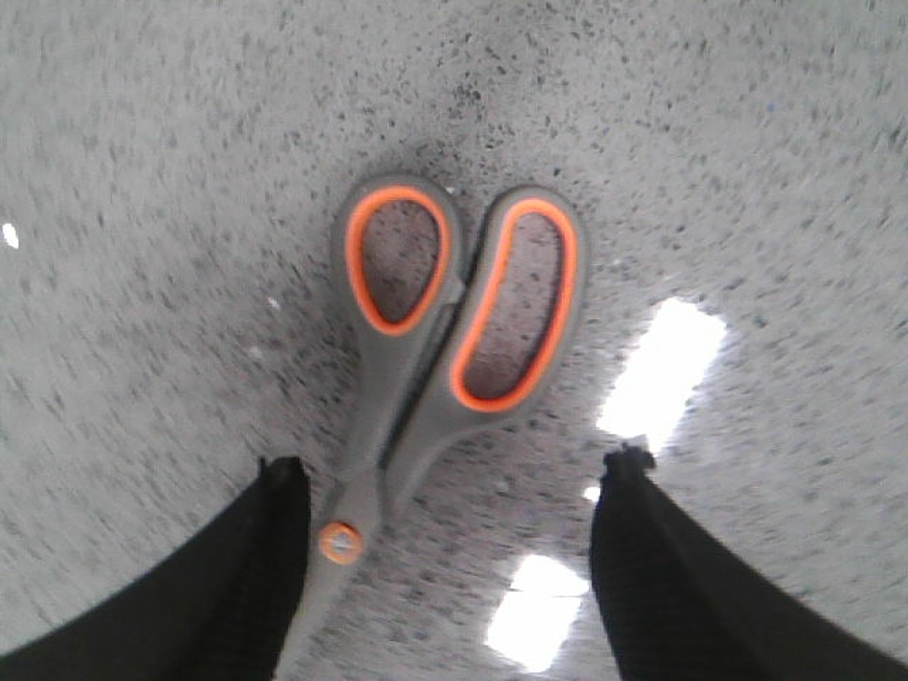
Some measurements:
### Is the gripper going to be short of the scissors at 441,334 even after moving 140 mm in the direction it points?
no

